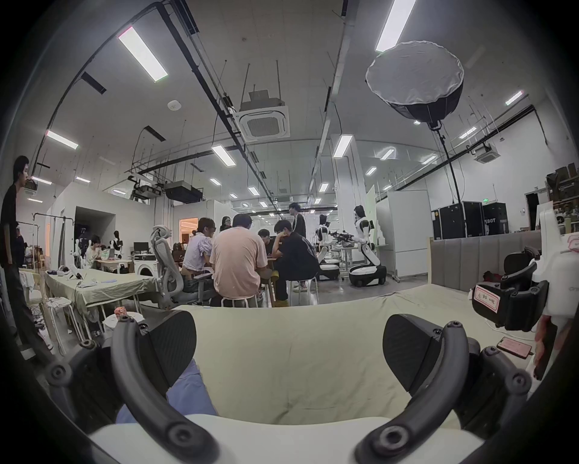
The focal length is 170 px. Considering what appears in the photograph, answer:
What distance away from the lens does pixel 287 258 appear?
83.54 inches

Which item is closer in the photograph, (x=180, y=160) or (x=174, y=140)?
(x=180, y=160)

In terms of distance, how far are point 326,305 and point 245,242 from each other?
34.22 inches

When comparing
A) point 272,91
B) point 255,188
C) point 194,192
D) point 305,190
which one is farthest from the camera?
point 305,190

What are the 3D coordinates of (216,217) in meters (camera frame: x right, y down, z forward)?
(-3.071, -0.621, 6.714)

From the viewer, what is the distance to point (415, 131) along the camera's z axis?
4975mm

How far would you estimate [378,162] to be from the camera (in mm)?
7003

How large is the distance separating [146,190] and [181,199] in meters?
1.60

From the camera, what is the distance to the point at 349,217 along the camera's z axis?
19.583 ft

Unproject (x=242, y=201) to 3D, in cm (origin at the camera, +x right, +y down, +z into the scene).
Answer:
(-249.2, -166.1, 873.5)

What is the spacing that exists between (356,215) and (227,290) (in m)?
2.79

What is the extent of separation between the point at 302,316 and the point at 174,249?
192.0 centimetres

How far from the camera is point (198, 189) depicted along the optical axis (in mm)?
6996

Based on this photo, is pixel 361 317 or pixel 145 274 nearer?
pixel 361 317

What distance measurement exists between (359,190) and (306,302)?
4918 mm

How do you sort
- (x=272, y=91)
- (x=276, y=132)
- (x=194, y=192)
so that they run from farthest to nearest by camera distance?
(x=194, y=192) > (x=272, y=91) > (x=276, y=132)

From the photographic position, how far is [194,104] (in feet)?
11.71

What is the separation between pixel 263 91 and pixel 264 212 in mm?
5760

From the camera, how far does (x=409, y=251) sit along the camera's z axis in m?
2.88

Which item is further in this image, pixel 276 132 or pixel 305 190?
pixel 305 190

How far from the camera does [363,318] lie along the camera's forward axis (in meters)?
0.78

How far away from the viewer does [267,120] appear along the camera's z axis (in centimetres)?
282.8

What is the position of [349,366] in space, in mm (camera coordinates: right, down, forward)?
(194, 439, 430)
